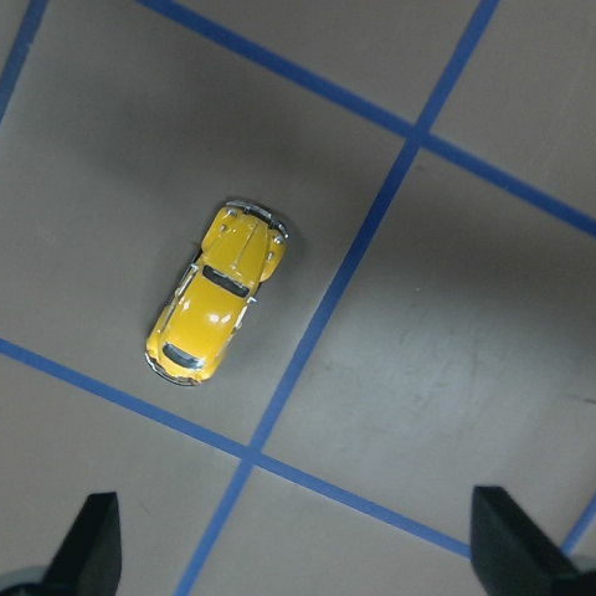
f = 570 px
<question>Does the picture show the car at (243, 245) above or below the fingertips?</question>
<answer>above</answer>
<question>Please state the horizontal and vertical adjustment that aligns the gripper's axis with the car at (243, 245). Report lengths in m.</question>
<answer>0.013 m left, then 0.071 m up</answer>
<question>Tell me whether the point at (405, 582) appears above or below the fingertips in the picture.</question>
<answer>below</answer>
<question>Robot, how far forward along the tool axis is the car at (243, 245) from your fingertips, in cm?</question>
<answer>approximately 19.1 cm</answer>
